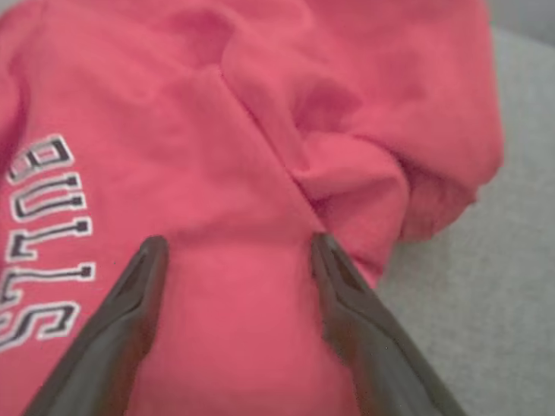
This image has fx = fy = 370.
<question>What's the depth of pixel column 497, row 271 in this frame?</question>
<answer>13.1 cm</answer>
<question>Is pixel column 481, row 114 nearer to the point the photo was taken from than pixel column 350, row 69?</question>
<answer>yep</answer>
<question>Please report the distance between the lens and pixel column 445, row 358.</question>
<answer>11.5 cm</answer>
